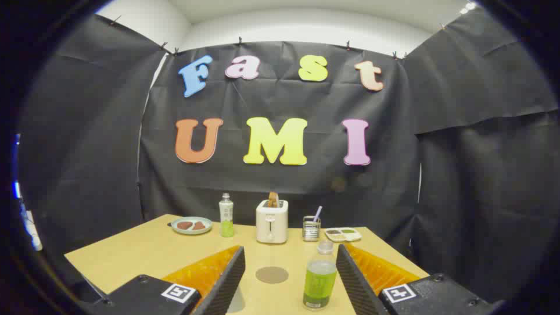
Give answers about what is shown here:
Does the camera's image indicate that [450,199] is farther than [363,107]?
No

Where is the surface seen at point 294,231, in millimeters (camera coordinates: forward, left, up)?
(823, -66, -398)

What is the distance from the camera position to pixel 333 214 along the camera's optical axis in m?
0.94

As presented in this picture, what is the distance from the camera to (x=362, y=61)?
1095mm

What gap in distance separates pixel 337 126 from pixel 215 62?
1.00 m

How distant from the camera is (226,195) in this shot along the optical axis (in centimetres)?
72.2

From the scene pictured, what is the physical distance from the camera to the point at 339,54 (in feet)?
3.67

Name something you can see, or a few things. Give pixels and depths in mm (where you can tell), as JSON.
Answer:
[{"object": "wooden table", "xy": [149, 254], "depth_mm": 397}, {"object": "plate", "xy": [191, 225], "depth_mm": 730}, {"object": "round brown coaster", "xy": [272, 275], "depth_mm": 410}, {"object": "small tray", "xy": [343, 234], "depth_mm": 706}, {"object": "clear bottle", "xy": [319, 276]}, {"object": "tin", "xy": [311, 228], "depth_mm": 690}]

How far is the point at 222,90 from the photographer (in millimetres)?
1080

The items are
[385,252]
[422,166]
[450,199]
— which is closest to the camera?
[385,252]

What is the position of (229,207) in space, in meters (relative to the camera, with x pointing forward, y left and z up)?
(0.714, 0.206, -0.229)

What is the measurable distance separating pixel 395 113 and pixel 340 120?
397 millimetres

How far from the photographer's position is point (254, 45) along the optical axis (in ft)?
3.74

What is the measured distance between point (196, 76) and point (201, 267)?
1.36 m

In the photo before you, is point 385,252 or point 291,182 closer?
point 385,252

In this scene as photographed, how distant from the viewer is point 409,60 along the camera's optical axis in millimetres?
964

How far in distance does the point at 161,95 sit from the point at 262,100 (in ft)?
2.49

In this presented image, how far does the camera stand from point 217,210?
952mm
